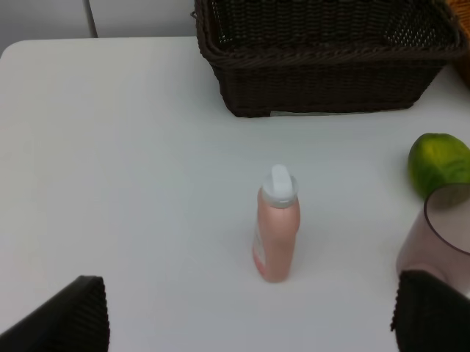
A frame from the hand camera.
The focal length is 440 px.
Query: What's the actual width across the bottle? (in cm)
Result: 3.5
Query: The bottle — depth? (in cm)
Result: 34.5
